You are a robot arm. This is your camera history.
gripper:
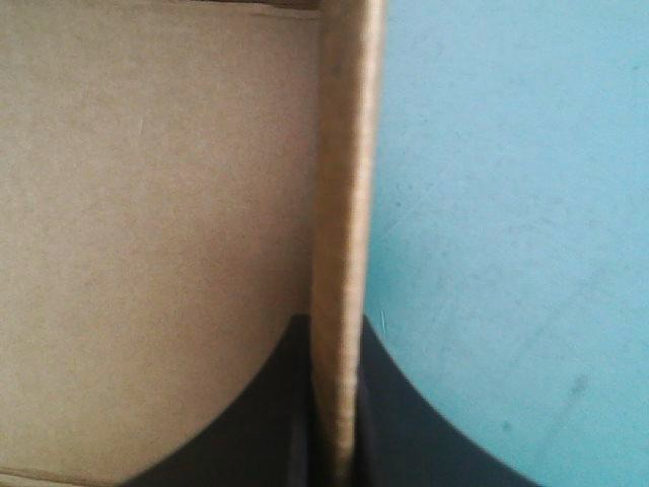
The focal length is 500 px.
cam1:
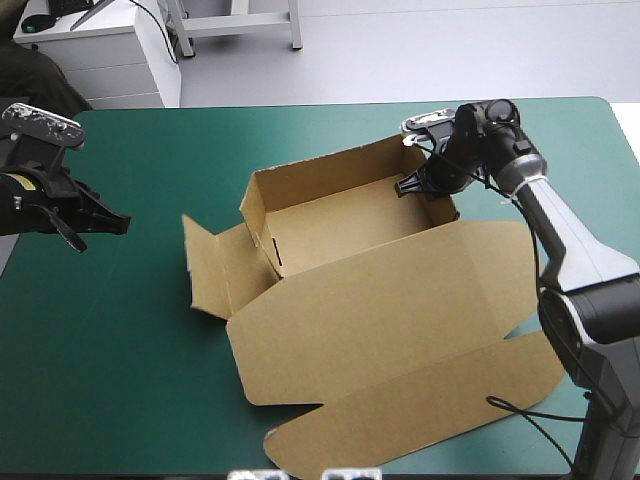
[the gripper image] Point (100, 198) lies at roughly 0.15 meters from the camera.
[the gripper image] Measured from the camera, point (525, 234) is 0.23 meters away.
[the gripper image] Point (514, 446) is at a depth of 0.24 meters.
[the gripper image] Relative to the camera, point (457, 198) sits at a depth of 0.22 meters.
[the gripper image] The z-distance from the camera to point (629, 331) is 0.23 meters.
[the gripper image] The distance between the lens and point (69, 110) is 0.15 meters.
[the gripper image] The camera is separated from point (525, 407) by 0.23 meters.
